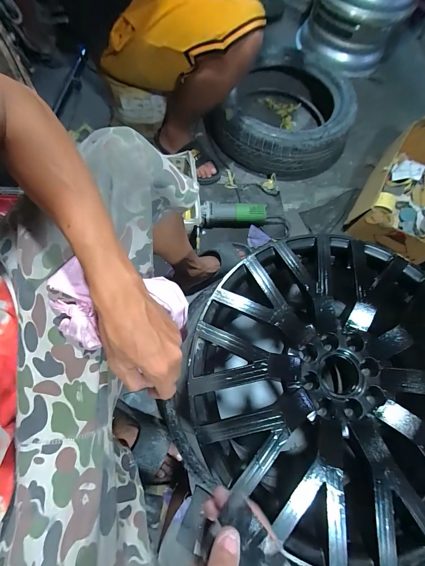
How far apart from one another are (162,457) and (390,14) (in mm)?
1675

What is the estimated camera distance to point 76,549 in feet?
0.830

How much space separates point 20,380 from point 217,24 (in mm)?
790

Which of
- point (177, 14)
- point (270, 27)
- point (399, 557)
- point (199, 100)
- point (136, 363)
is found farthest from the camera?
point (270, 27)

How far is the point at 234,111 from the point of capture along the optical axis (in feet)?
2.827

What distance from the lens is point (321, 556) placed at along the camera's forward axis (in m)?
0.306

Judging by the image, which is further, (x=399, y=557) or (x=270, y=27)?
(x=270, y=27)

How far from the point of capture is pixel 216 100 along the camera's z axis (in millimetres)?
742

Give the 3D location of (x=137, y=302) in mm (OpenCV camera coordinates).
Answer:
(-80, 21, 275)

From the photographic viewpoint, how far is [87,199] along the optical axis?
0.938 feet

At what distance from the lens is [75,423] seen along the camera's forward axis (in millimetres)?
297

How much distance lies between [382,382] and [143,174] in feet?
1.505

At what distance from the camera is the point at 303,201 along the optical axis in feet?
3.085

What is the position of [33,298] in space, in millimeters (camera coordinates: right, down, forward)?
(-213, 19, 310)

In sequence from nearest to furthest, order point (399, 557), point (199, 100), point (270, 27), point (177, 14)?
point (399, 557)
point (177, 14)
point (199, 100)
point (270, 27)

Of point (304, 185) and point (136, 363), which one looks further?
point (304, 185)

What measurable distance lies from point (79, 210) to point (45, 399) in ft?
0.695

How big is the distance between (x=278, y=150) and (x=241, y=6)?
0.367 metres

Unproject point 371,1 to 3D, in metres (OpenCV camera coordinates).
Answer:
(0.603, -1.071, 1.002)

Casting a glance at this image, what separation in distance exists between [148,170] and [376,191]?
2.561ft

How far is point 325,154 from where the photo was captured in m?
0.899

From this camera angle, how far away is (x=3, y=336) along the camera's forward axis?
317 millimetres

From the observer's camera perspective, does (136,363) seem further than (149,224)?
No
